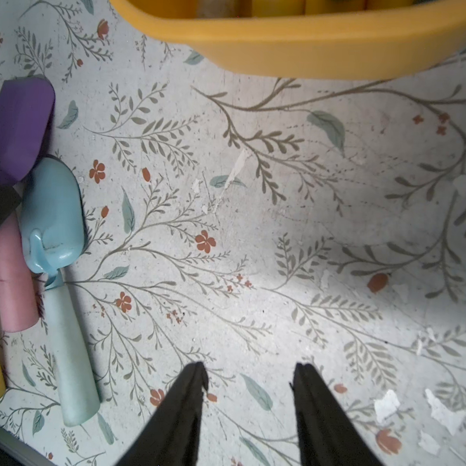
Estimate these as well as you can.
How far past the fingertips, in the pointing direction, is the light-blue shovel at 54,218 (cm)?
12.4
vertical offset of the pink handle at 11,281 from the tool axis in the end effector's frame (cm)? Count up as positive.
-4.9
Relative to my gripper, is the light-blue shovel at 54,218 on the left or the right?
left
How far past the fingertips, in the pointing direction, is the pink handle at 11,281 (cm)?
11.4
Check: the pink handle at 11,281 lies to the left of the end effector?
yes
